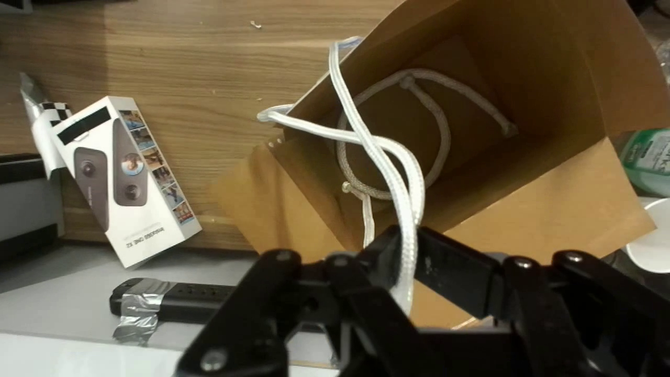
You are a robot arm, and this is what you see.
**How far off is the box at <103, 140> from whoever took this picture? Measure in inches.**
21.4 inches

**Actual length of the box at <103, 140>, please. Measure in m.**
0.226 meters

